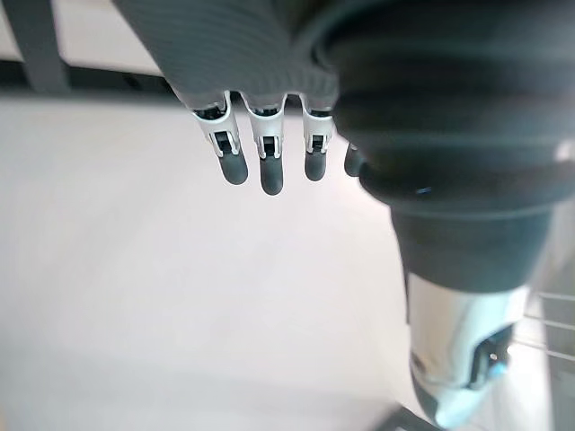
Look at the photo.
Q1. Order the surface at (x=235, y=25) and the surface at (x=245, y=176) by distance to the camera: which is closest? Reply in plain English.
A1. the surface at (x=235, y=25)

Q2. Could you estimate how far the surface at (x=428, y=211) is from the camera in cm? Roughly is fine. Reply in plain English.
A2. 6 centimetres from the camera.

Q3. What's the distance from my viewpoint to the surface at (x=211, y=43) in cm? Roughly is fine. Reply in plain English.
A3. Approximately 6 centimetres.

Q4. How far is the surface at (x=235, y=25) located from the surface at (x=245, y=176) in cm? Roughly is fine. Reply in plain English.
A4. The distance is about 12 centimetres.

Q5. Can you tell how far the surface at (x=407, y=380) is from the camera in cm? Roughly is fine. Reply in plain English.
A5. 53 centimetres or so.

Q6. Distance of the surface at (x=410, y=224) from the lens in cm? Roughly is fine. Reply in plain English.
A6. About 7 centimetres.

